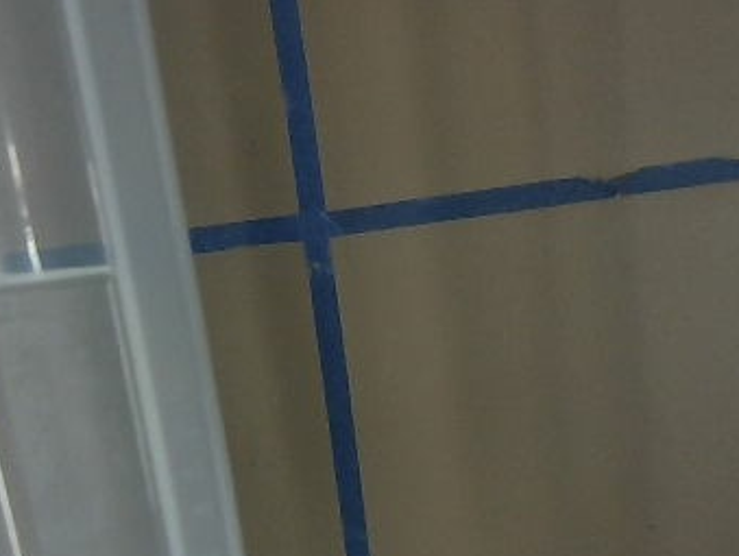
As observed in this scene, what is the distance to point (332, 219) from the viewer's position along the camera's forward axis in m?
0.38

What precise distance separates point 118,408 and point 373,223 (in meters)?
0.12

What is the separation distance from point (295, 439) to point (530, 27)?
182mm

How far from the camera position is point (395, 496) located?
1.352 feet

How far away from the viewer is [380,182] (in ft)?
1.25

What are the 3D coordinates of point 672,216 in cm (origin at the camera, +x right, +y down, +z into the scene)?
(11.7, -2.4, 39.4)

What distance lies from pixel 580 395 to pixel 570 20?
5.75 inches

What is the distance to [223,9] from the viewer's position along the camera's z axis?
0.36m

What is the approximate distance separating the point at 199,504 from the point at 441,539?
244 millimetres

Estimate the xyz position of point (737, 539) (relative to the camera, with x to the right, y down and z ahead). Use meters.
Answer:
(0.157, 0.112, 0.429)

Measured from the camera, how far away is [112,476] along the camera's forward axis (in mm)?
400

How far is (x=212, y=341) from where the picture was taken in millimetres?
390

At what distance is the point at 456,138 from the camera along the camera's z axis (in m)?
0.38

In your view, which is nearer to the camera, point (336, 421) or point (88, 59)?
point (88, 59)

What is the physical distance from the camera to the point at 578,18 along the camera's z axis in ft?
1.23

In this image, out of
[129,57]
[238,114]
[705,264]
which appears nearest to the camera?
[129,57]

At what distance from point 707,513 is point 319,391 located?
0.17 meters

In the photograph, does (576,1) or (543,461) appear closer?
(576,1)

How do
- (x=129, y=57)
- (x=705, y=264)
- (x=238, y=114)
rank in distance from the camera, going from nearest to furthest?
(x=129, y=57)
(x=238, y=114)
(x=705, y=264)

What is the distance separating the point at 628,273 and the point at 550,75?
84 mm

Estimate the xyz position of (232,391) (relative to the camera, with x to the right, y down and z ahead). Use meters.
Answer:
(-0.054, 0.044, 0.396)

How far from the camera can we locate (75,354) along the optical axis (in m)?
0.39
